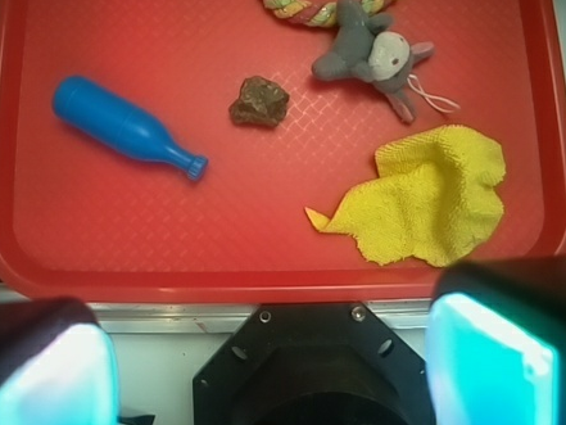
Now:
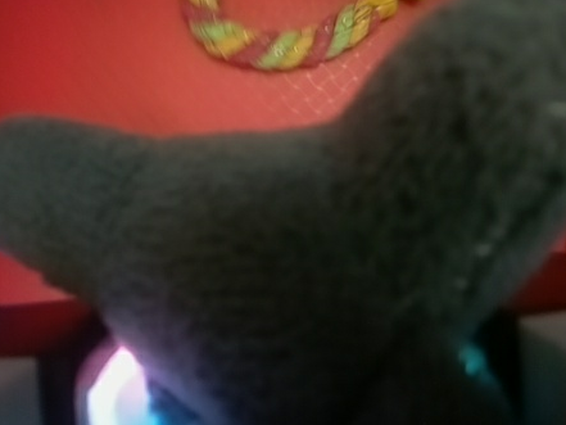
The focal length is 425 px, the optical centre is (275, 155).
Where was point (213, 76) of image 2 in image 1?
[280, 35]
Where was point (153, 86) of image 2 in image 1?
[239, 46]
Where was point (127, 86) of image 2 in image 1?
[220, 47]
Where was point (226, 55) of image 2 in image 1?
[292, 15]
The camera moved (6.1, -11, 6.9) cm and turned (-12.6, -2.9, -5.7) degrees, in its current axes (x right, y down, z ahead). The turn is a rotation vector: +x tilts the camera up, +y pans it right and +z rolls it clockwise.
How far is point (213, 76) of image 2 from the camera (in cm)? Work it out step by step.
Same point in image 1: (280, 35)
Lens distortion: small
Without the rotation = (280, 35) rotated by (12.6, 2.9, 5.7) degrees = (321, -72)
Disparity in y = -72 - 76 = -148 px
Pixels from centre = -72 - 155 = -227 px
Depth = (focal length * move down - pixels from centre * move ahead) / disparity = (425 * (-11) - (-227) * 6.9) / (-148) = (-4675 - (-1566.3)) / (-148) = -3108.7 / (-148) = 21.0 cm
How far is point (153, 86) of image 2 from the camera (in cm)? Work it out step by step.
Same point in image 1: (239, 46)
Lens distortion: small
Without the rotation = (239, 46) rotated by (12.6, 2.9, 5.7) degrees = (275, -63)
Disparity in y = -63 - 86 = -149 px
Pixels from centre = -63 - 155 = -218 px
Depth = (focal length * move down - pixels from centre * move ahead) / disparity = (425 * (-11) - (-218) * 6.9) / (-149) = (-4675 - (-1504.2)) / (-149) = -3170.8 / (-149) = 21.3 cm
